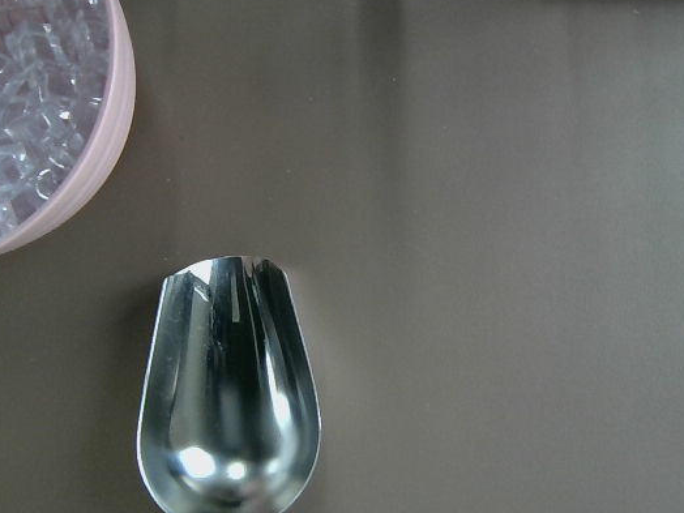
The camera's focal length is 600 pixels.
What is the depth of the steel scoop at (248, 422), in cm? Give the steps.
Actual span ≈ 9.6 cm
Opposite edges: (140, 409), (319, 431)
Span in the image = √((319 - 140)² + (431 - 409)²) = 180 px
Distance from the camera = focal length · actual span / span in the image = 600 · 9.6 / 180 = 32.0 cm
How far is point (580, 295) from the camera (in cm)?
35.0
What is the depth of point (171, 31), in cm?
35.8
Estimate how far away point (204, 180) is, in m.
0.356
